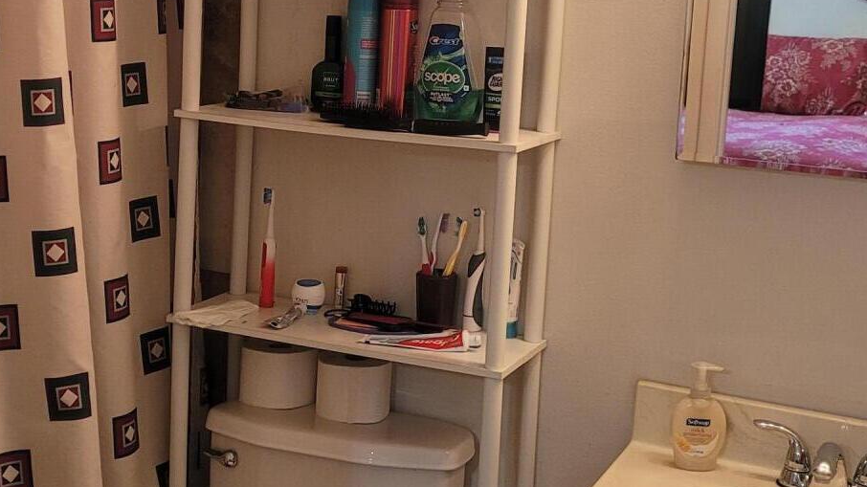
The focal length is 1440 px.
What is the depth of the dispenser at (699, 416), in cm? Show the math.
Endpoints: (702, 361), (698, 472)
Physical span ≈ 17.2 cm
Apparent span = sqrt((702 - 698)^2 + (472 - 361)^2) = 111 px
Distance from the camera = focal length * physical span / apparent span = 1440 * 17.2 / 111 = 223.1 cm
